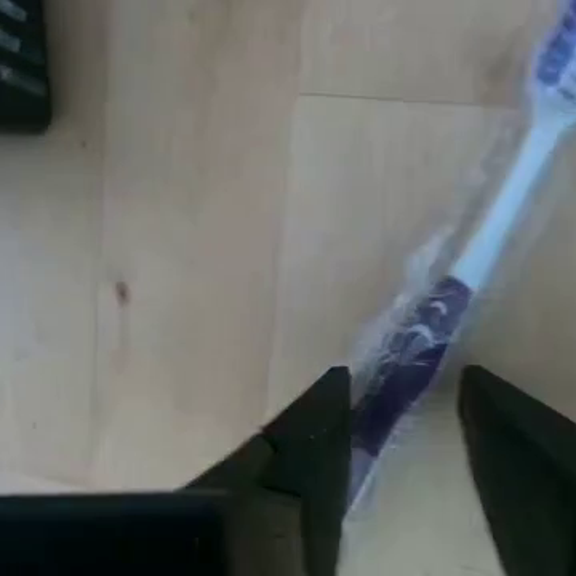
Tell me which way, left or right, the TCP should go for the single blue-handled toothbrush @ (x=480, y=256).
Right.
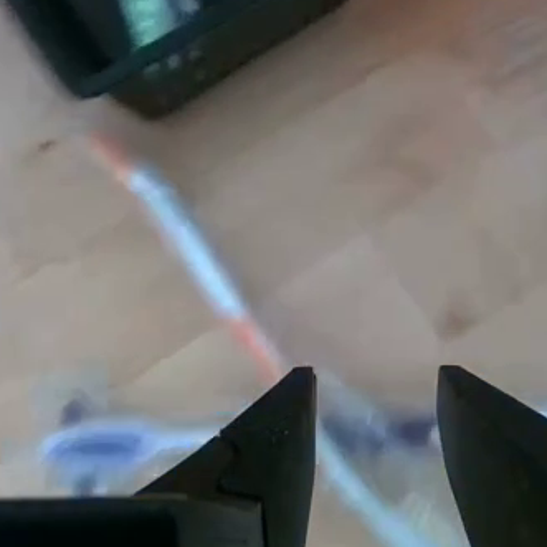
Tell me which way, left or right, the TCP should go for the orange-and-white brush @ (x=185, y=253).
Left.
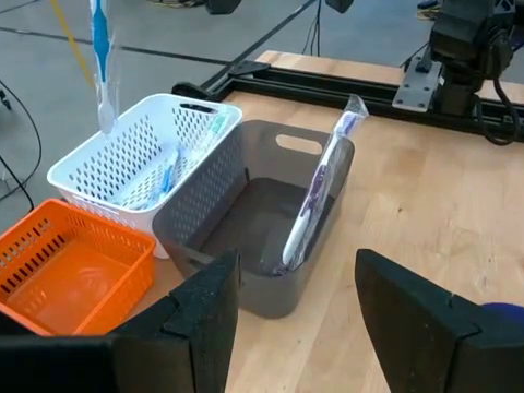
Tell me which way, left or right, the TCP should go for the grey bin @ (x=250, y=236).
Left.
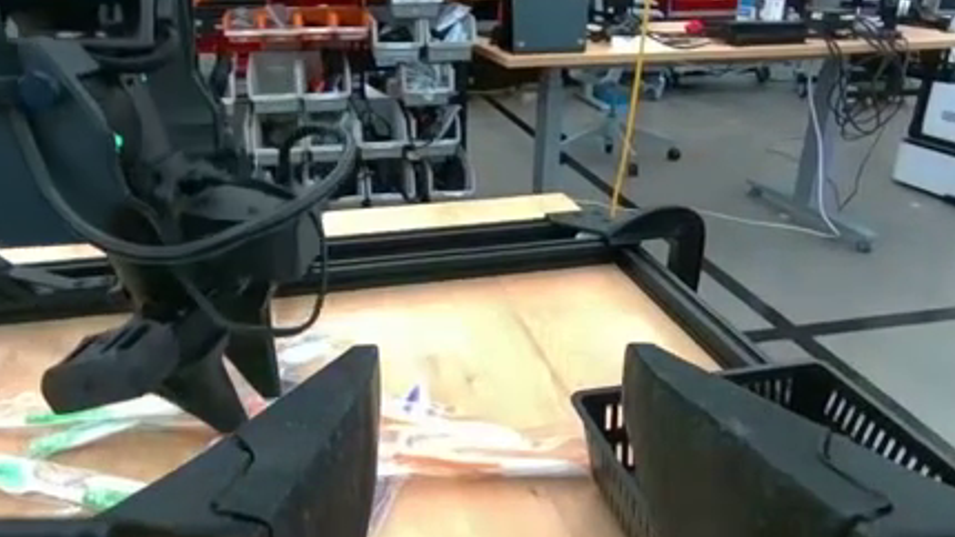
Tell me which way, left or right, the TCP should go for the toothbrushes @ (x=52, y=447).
Left.
